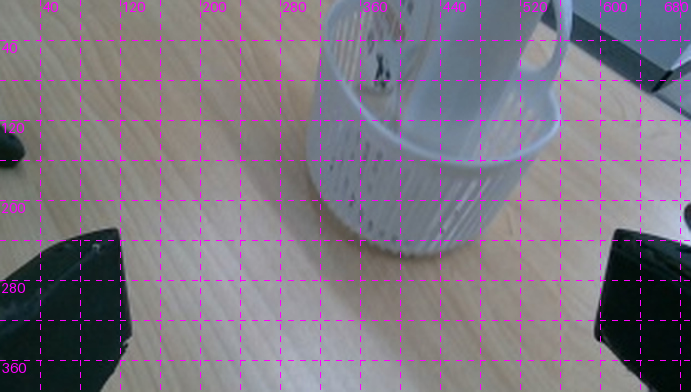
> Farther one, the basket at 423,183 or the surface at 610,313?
basket at 423,183
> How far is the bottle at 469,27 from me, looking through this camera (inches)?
7.1
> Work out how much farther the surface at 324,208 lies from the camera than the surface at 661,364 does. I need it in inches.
8.5
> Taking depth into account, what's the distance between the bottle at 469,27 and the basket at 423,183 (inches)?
2.7
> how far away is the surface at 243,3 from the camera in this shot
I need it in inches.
16.5
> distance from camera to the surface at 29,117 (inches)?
11.9
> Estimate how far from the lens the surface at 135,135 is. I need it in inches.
12.0
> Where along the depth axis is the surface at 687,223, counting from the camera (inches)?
13.2
